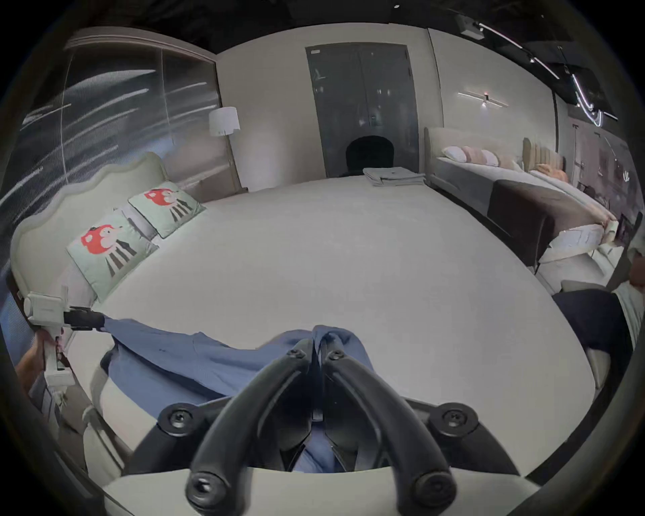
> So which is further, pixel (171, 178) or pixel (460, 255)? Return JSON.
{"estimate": "pixel (171, 178)"}
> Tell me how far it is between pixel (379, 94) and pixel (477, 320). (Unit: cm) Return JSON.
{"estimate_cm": 296.4}
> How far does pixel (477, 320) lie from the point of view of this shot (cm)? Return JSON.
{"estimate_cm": 24.0}
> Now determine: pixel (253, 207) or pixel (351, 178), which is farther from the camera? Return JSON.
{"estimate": "pixel (351, 178)"}
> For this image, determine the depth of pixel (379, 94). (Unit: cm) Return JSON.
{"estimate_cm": 192.8}
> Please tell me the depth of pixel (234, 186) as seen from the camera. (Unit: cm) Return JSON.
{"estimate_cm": 254.5}
